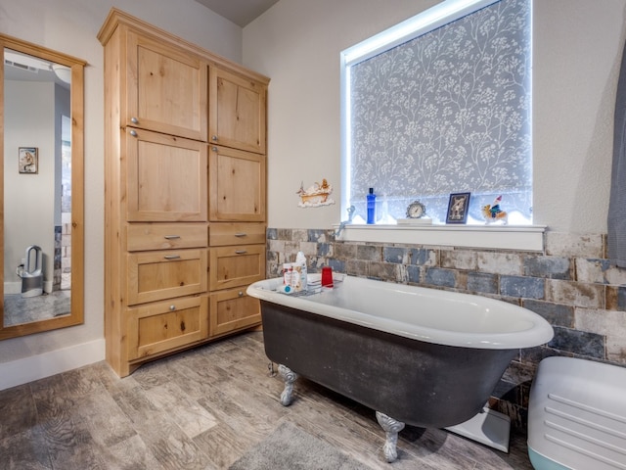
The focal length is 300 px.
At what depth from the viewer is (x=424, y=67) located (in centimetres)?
189

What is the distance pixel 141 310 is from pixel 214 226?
0.78m

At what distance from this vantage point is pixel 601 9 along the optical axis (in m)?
1.29

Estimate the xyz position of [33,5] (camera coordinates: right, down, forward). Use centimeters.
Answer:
(-178, -146, 189)

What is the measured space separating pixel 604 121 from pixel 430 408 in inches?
56.3

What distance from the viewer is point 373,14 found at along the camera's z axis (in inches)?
80.7

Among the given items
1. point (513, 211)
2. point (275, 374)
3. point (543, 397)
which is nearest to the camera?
point (543, 397)

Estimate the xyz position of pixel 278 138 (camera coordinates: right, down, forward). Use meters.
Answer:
(-0.32, -0.88, 2.71)

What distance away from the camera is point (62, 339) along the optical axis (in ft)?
6.65

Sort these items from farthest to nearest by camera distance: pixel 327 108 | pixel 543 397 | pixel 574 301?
pixel 327 108 > pixel 574 301 > pixel 543 397

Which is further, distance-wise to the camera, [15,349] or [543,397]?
[15,349]

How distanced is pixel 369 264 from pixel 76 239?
2.05 meters

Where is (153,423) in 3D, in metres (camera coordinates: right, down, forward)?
(-0.80, 0.95, 1.49)

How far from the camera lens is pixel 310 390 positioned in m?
1.78

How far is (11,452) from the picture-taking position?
1295mm

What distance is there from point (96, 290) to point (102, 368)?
548 mm

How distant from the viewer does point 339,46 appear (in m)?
2.25

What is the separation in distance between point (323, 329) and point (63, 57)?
8.02ft

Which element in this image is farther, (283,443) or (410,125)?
(410,125)

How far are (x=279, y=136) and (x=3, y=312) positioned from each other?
228cm

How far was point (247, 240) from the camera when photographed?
2633mm

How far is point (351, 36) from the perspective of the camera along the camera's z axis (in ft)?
7.14
